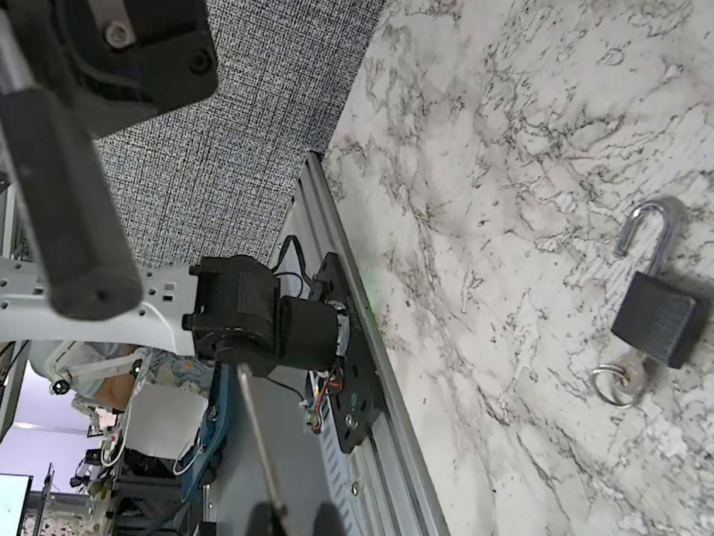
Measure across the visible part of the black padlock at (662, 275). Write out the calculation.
Real size ≈ 6.5 cm
Opposite edges: (657, 359), (667, 199)
Size in pixels = √((667 - 657)² + (359 - 199)²) = 160 px
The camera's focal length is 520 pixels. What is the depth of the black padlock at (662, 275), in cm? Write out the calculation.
Distance = focal length × real size / size in pixels = 520 × 6.5 / 160 = 21.1 cm
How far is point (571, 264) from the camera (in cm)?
27.3
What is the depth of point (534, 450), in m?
0.27
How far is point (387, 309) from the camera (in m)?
0.45
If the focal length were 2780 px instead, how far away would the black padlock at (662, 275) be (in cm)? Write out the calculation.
Distance = focal length × real size / size in pixels = 2780 × 6.5 / 160 = 112.9 cm
